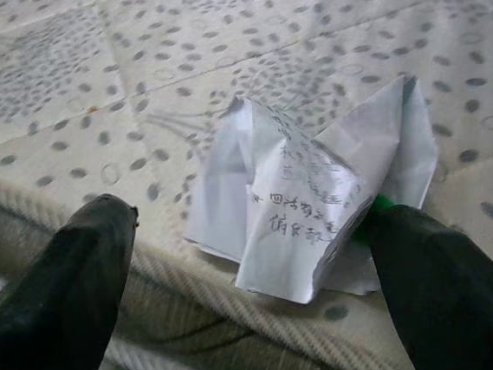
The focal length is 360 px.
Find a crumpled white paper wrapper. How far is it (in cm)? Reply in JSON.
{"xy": [311, 212], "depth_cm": 10.4}
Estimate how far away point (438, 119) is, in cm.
15.8
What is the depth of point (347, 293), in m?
0.121
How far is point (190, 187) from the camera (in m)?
0.155
